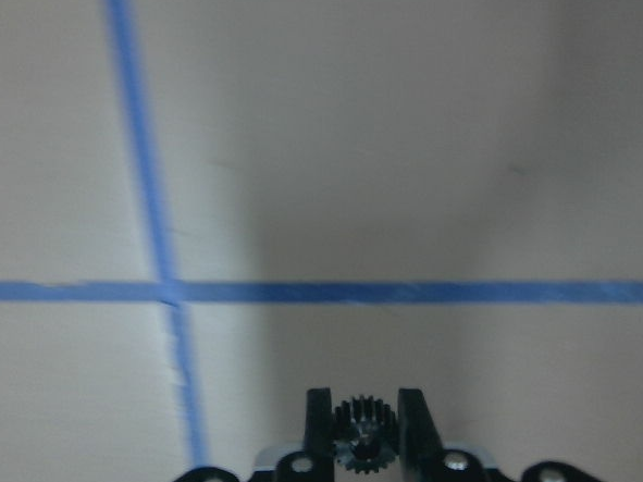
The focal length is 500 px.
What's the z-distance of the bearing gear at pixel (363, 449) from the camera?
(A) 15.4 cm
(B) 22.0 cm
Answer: A
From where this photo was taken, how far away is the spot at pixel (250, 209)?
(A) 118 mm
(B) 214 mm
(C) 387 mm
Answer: B
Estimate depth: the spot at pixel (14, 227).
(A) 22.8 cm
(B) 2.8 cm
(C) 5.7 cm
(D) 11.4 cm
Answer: A
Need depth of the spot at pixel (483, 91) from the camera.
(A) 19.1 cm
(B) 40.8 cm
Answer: A
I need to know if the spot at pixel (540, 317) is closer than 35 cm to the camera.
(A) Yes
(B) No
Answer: A
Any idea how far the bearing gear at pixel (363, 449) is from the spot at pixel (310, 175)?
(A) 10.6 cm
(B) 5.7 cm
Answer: A
